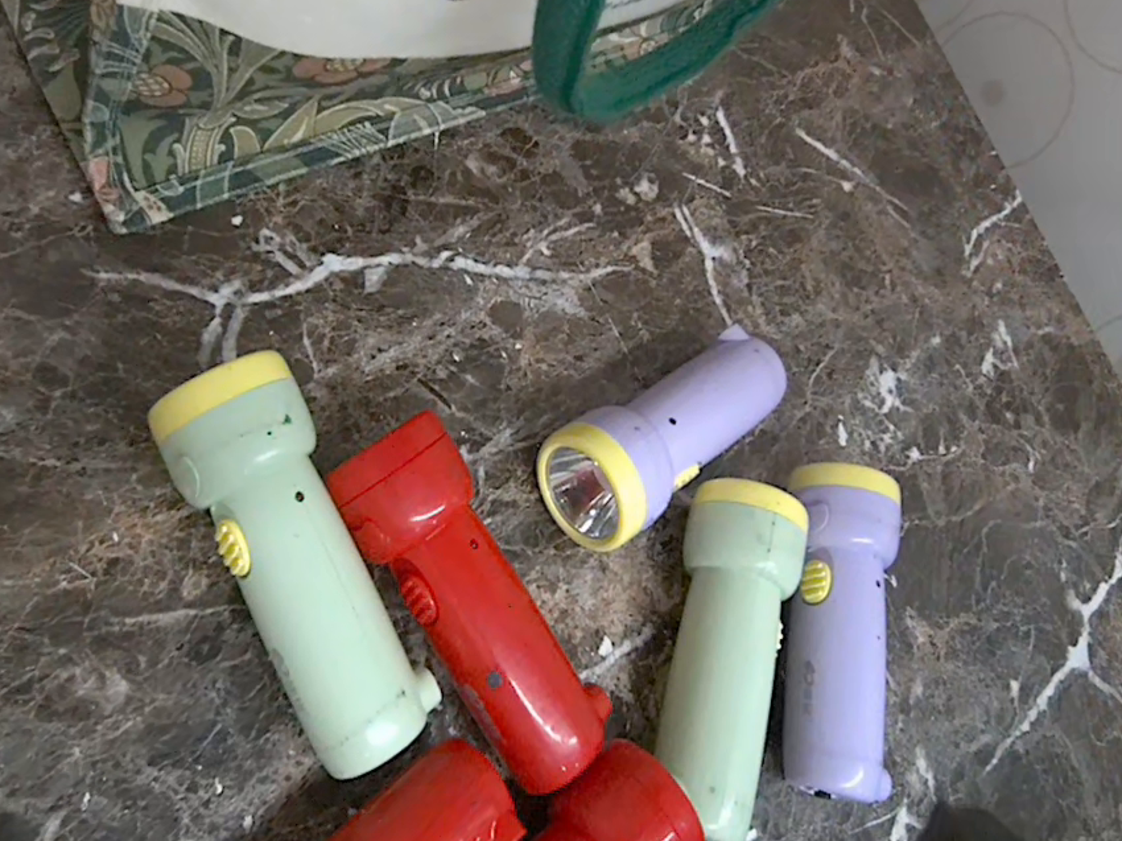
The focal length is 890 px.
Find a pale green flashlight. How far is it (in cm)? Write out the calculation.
Pixel: (293, 585)
Edges: (206, 373), (387, 760)
Span in the image = √((387 − 206)² + (760 − 373)²) = 427 px
Real span ≈ 11.9 cm
Depth = focal length × real span ÷ span in the image = 890 × 11.9 ÷ 427 = 24.8 cm
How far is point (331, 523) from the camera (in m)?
0.272
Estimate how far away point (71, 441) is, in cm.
28.1
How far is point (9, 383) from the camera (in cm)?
27.9
